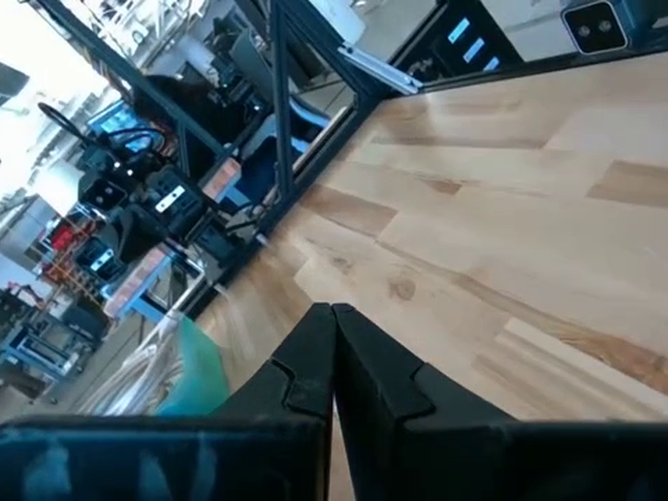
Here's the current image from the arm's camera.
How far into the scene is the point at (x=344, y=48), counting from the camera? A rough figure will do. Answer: 72 cm.
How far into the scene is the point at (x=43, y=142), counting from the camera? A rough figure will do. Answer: 435 cm.
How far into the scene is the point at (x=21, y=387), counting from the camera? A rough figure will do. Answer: 449 cm.
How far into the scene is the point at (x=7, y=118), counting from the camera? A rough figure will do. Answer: 421 cm.
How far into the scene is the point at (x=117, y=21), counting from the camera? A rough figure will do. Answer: 396 cm.
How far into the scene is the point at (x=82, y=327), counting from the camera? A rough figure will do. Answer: 473 cm.
